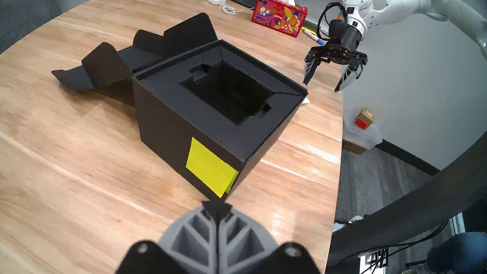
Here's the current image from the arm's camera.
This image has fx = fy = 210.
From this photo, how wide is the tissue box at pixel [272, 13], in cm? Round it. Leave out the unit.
12
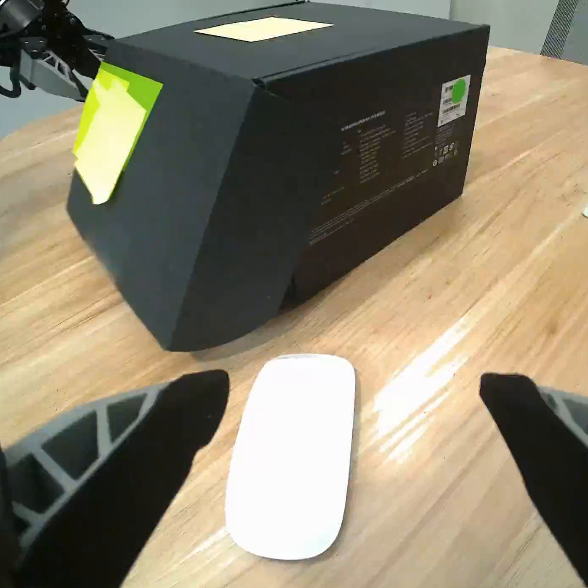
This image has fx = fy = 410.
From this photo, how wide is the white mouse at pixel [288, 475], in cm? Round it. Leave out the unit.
6
